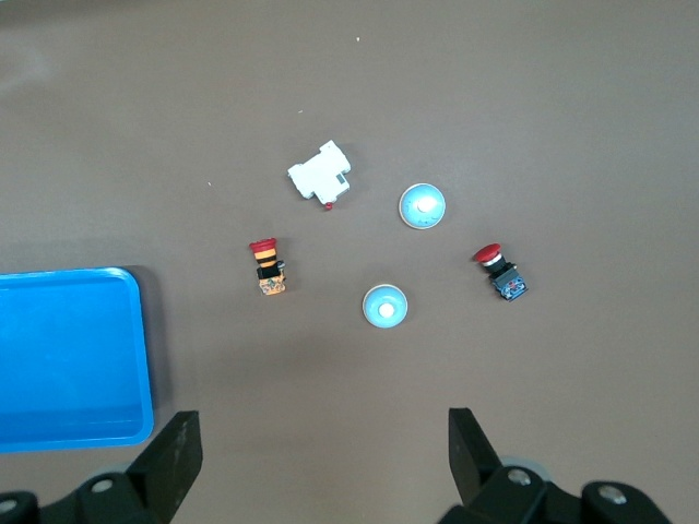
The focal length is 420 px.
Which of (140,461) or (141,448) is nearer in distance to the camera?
(140,461)

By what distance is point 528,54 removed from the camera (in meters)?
0.582

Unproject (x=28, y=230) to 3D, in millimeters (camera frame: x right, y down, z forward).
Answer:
(-479, -49, 621)

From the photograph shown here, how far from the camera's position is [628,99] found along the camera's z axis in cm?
58.3

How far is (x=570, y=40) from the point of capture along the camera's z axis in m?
0.578

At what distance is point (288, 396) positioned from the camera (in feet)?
2.079

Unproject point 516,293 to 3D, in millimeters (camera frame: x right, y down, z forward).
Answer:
(228, 41, 585)

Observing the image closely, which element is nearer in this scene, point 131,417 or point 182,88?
point 182,88

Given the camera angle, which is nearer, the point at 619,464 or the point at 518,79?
the point at 518,79

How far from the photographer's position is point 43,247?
0.622m

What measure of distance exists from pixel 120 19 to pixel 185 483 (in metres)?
0.677

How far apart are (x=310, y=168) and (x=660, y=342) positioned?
563 millimetres

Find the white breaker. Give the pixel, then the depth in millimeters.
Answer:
[320, 175], 572 millimeters

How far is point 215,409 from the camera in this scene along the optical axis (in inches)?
25.12

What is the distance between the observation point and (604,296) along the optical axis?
60.8 centimetres

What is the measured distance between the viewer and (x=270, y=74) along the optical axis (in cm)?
59.4

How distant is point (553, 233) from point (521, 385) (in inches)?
9.02

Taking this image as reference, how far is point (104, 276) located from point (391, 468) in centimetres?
50.8
